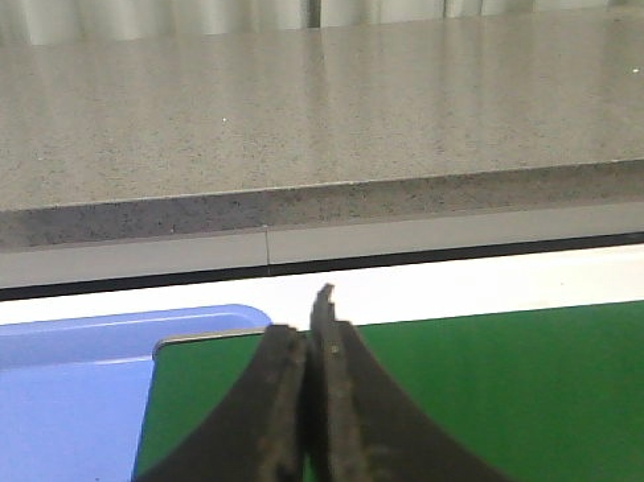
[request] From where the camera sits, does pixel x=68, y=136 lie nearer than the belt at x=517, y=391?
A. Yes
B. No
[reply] B
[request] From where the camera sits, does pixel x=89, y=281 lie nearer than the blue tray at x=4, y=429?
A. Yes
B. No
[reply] B
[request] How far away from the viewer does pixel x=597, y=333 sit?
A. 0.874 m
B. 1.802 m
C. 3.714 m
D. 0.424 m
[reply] D
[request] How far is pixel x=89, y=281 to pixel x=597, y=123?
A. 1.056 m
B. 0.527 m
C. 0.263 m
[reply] B
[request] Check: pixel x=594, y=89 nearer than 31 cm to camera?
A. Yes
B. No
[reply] B
